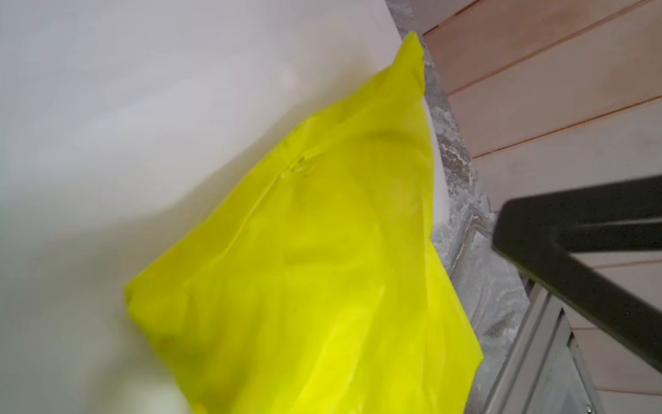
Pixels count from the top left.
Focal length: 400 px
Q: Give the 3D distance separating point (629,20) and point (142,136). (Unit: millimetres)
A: 406
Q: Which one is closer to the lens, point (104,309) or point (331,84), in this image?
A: point (104,309)
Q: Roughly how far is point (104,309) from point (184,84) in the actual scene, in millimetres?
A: 81
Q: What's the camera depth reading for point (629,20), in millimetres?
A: 384
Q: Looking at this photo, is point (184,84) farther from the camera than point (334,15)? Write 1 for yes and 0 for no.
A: 0
